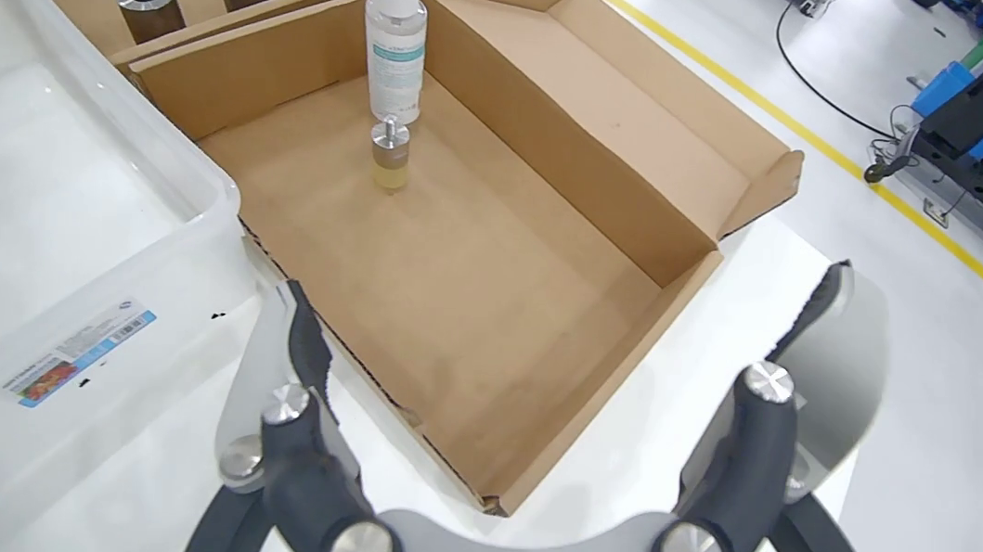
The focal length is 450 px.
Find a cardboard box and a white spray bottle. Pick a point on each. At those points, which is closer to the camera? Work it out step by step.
Cardboard box: at (581, 180), depth ≈ 35.9 cm
White spray bottle: at (395, 17), depth ≈ 28.3 cm
Compare the depths: 28.3 < 35.9
Answer: white spray bottle
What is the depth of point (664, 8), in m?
1.96
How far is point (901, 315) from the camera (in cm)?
138.3
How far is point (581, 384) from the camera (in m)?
0.30
